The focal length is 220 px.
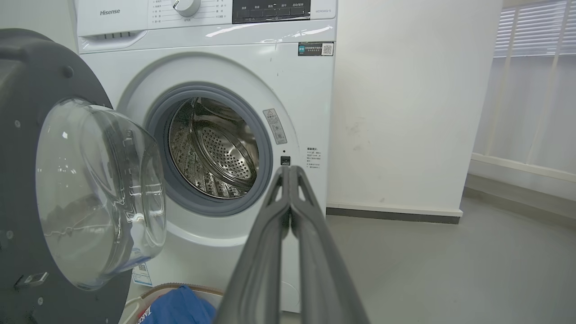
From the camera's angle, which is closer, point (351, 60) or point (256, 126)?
point (256, 126)

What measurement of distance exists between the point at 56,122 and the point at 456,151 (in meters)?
1.270

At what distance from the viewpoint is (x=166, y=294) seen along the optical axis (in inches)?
21.45

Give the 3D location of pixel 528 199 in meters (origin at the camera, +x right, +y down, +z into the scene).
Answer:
(1.360, 0.228, 1.181)

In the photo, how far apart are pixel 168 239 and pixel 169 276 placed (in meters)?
0.151

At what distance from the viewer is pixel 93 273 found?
28.5cm

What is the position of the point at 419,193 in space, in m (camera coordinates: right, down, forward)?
(0.644, 0.168, 1.062)

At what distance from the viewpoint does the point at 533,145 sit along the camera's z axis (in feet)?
3.906

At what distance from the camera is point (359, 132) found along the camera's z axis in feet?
3.376

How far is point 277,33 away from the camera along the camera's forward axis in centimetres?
41.9

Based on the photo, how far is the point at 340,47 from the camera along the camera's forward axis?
3.063 ft

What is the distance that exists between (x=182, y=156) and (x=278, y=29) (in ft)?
2.018

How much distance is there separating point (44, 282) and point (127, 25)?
491 millimetres

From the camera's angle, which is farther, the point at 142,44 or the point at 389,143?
the point at 389,143

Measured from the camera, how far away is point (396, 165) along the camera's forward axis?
1042 mm

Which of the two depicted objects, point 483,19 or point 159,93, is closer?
point 159,93

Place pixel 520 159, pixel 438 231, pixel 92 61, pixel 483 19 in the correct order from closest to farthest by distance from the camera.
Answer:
pixel 92 61, pixel 483 19, pixel 438 231, pixel 520 159

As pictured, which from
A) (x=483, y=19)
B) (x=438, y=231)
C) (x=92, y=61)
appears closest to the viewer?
(x=92, y=61)

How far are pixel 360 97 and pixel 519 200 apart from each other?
110.1 centimetres

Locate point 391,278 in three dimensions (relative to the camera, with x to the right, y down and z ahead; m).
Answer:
(0.374, 0.426, 0.779)

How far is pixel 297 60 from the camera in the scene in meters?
0.424

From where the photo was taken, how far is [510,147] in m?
1.287

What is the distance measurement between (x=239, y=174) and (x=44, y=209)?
28.53 inches
